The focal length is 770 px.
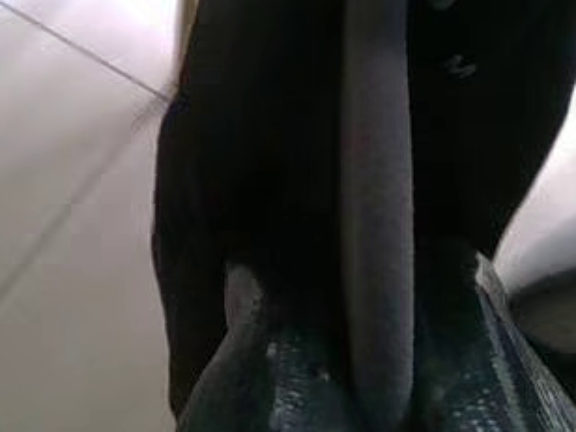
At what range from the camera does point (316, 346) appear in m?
0.07

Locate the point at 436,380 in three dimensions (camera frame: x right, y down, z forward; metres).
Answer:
(0.012, 0.014, 0.063)

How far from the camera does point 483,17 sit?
0.09 m

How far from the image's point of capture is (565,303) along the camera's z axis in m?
0.41

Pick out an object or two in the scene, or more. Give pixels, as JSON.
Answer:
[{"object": "hanger", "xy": [378, 100]}]

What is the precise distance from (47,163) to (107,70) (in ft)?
0.48

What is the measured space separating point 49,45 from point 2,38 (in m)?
0.06

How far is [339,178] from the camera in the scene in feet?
0.24

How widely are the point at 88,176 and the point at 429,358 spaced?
0.86 meters

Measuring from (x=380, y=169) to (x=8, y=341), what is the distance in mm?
824

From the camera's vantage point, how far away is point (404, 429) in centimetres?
6.3

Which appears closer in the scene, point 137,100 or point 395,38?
point 395,38

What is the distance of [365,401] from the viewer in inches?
2.52

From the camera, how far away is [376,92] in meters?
0.07

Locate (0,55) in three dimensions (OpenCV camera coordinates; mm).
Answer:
(-362, -202, 931)

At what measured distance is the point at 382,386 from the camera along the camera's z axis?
64mm

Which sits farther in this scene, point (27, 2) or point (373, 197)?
point (27, 2)
